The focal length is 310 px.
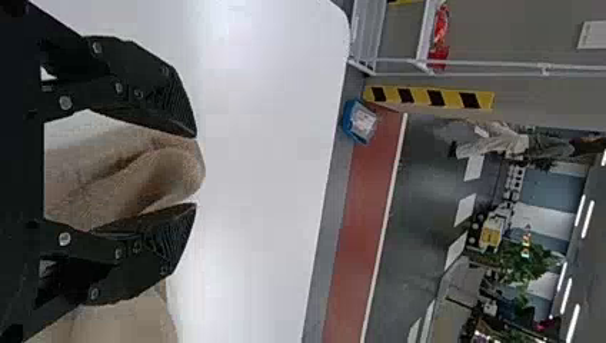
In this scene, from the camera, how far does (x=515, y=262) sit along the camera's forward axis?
7.402m

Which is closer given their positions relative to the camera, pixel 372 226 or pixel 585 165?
pixel 372 226

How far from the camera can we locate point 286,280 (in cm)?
47.2

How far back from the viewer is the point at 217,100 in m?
0.318

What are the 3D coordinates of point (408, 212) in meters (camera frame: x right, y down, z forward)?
(1.204, 0.484, 3.550)

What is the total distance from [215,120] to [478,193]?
8548 millimetres

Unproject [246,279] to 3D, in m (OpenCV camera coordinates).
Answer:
(-0.074, 0.142, 0.401)

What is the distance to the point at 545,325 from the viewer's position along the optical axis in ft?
16.501

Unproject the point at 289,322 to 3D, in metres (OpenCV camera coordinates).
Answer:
(-0.022, 0.248, 0.503)

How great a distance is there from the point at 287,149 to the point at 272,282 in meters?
0.194

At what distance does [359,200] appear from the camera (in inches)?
97.60

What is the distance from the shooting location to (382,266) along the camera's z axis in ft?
10.539

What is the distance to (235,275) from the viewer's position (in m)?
0.384

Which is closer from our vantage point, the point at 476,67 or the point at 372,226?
the point at 476,67

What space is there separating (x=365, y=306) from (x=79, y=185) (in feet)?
10.559

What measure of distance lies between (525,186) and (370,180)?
11.605m

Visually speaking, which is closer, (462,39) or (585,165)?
(462,39)

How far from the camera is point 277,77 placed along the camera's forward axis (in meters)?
0.377

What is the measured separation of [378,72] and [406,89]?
0.234 m

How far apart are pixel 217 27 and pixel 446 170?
16.070 feet

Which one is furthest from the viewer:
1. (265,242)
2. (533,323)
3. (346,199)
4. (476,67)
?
(533,323)

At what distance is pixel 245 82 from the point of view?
13.39 inches

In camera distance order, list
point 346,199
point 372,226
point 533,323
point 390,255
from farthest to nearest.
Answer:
point 533,323 > point 390,255 > point 372,226 > point 346,199
